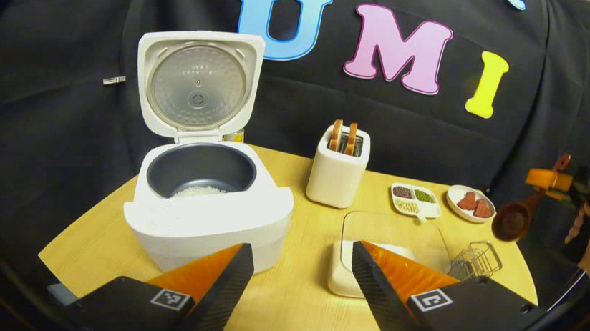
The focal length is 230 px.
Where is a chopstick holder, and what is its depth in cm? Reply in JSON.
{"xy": [337, 174], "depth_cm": 50.1}
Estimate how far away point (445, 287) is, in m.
0.07
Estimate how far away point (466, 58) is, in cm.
58.6
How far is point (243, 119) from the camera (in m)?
0.49
